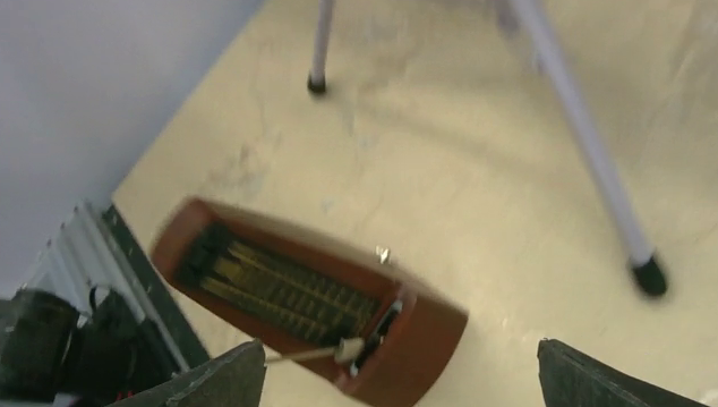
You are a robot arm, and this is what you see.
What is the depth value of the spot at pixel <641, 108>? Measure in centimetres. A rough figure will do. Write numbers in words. Thirty-four centimetres
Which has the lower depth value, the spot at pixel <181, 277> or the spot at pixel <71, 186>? The spot at pixel <181, 277>
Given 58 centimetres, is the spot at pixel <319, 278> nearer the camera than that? Yes
